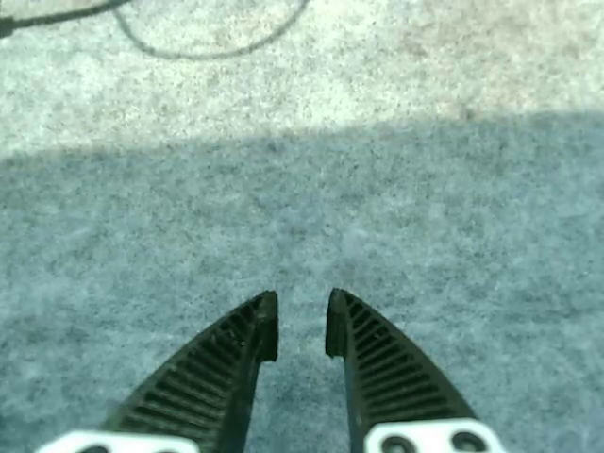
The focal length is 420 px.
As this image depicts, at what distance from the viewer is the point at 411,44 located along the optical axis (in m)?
0.172

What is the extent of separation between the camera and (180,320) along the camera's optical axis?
148mm

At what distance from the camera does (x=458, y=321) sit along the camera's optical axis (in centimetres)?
14.0

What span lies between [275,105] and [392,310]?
91 millimetres

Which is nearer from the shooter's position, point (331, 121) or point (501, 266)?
point (501, 266)

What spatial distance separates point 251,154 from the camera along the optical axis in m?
0.164

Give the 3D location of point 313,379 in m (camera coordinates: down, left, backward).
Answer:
(0.050, 0.000, -0.138)

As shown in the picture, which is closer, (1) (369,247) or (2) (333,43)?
(1) (369,247)

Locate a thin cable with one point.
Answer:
(218,56)

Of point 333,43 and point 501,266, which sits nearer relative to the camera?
point 501,266

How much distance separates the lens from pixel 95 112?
0.576 ft

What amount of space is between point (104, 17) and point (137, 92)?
0.146 ft

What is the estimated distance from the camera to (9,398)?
0.145m

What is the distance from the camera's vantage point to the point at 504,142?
15.6 cm

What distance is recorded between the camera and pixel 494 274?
0.143m

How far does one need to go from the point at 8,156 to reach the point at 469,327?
189 millimetres

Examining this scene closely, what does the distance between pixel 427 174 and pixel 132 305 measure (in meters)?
0.115

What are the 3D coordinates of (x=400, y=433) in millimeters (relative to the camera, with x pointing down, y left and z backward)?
(37, -15, -76)
